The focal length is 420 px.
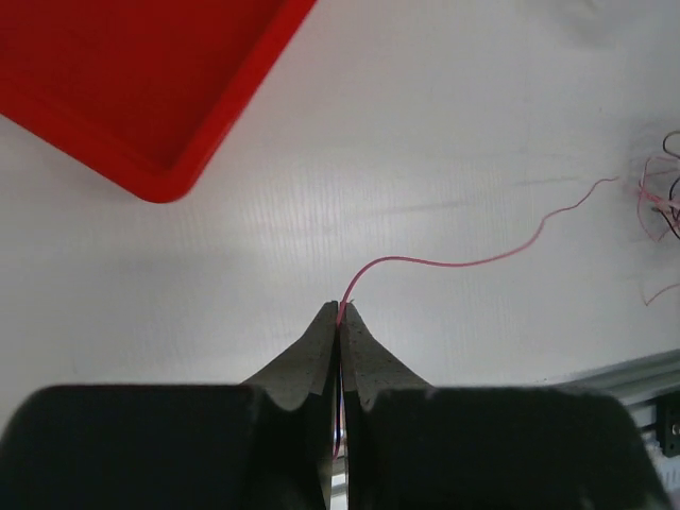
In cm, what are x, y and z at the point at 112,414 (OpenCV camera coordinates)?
(-1.7, 1.2, 3.3)

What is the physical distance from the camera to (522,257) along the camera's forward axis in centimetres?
38.5

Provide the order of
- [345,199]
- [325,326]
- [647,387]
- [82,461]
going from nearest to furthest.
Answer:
1. [82,461]
2. [325,326]
3. [345,199]
4. [647,387]

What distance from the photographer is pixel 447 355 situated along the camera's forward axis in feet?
1.24

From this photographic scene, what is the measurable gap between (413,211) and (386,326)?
0.335 ft

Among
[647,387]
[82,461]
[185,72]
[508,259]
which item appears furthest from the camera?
[647,387]

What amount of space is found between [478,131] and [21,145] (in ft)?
1.16

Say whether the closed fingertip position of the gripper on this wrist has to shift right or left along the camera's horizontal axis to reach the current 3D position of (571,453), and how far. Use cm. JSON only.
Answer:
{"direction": "right", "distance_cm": 1.9}

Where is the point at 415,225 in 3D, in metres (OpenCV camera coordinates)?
(0.074, -0.034, 0.358)

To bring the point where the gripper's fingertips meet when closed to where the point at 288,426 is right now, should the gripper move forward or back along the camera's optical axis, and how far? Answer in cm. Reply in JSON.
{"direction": "back", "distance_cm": 10.5}

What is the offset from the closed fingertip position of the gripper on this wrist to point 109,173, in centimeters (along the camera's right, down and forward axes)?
(-12.0, -6.8, 8.0)

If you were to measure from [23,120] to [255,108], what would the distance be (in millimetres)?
150

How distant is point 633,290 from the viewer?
42.1 cm

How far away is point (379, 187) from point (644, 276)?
0.31 meters

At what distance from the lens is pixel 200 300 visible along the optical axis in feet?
1.06

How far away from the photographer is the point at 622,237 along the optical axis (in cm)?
41.0

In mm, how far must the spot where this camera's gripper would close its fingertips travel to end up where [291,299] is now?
194

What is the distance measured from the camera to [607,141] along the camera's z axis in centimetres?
39.6

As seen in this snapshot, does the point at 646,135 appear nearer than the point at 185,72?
No

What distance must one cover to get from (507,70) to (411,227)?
16.8 cm

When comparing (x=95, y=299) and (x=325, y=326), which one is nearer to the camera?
(x=325, y=326)

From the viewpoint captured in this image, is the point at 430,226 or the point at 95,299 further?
the point at 430,226

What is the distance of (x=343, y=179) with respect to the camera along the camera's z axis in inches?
13.36

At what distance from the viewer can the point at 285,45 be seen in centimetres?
25.1

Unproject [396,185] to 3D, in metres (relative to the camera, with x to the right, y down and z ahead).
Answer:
(0.056, -0.068, 0.350)

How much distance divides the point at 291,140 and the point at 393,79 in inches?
4.00

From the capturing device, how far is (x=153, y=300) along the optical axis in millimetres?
317
